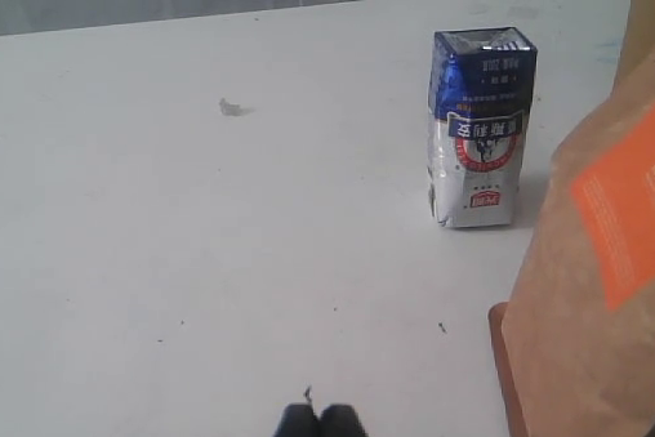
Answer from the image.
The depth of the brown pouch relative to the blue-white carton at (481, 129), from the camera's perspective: closer.
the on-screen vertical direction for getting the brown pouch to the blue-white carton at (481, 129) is up
